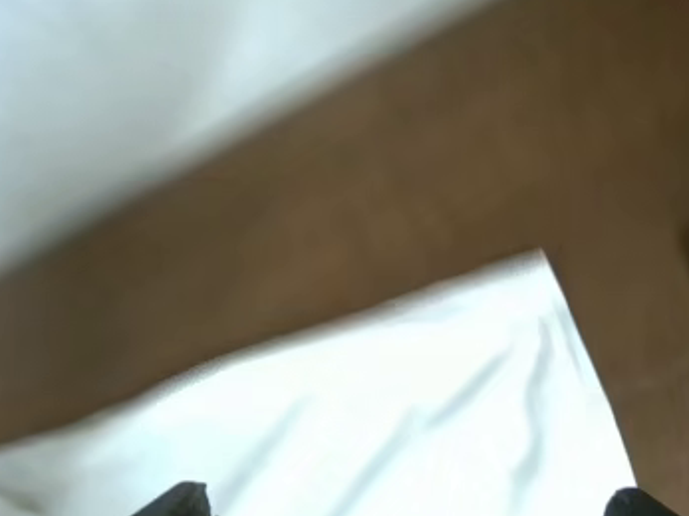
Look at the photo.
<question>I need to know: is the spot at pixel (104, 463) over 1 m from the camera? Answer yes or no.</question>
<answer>No.</answer>
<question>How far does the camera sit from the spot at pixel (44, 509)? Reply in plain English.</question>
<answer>Roughly 0.480 m from the viewpoint.</answer>
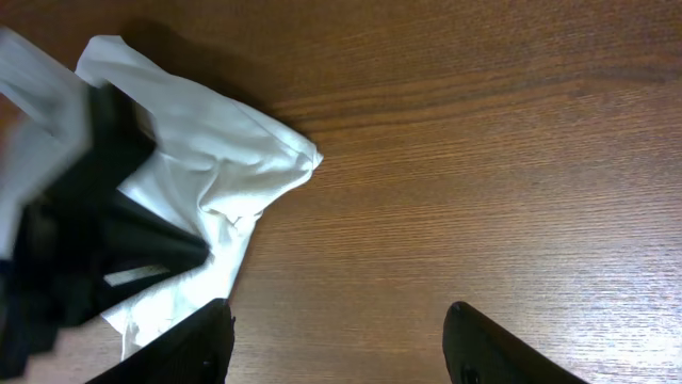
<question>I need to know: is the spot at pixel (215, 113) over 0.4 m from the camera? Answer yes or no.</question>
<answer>No.</answer>
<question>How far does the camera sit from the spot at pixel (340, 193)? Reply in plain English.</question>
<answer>Roughly 0.274 m from the viewpoint.</answer>
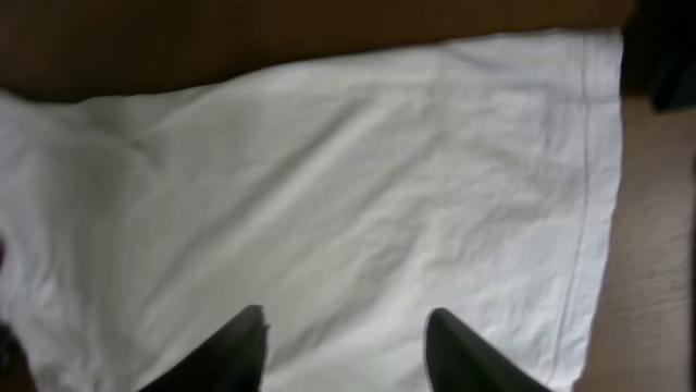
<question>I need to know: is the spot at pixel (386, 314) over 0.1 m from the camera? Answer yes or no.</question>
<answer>Yes.</answer>
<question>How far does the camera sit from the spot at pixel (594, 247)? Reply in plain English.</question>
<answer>Roughly 0.246 m from the viewpoint.</answer>
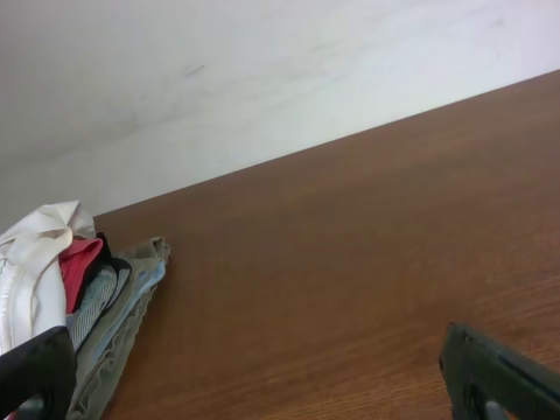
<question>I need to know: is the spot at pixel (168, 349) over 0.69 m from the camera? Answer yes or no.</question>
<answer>No.</answer>
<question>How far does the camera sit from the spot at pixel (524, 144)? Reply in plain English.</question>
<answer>Roughly 0.462 m from the viewpoint.</answer>
